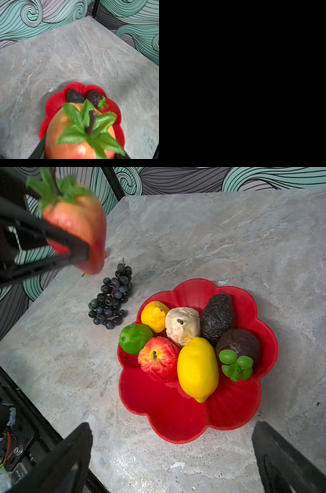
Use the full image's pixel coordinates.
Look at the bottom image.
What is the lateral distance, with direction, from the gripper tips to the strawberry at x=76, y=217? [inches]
Just about 2.8 inches to the left.

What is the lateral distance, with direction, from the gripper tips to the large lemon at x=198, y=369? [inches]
Just about 1.5 inches to the right.

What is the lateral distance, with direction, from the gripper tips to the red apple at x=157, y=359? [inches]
Just about 0.8 inches to the left.

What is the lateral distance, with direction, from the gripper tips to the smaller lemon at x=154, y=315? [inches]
Just about 1.1 inches to the left.

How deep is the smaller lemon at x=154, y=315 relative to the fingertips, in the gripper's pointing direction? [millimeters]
Looks like 237 millimeters.

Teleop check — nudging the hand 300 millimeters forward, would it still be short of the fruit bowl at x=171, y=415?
No.

